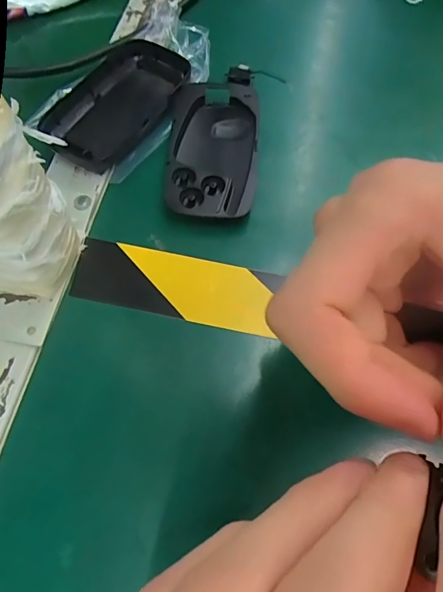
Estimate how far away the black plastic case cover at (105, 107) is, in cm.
28.5
